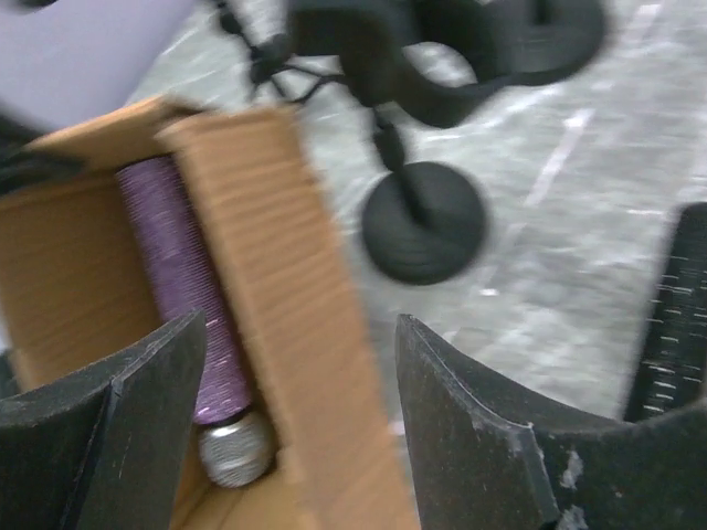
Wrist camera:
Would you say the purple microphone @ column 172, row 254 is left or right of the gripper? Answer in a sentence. In the photo, the purple microphone @ column 172, row 254 is found to the left of the gripper.
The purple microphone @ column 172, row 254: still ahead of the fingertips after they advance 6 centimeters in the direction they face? Yes.
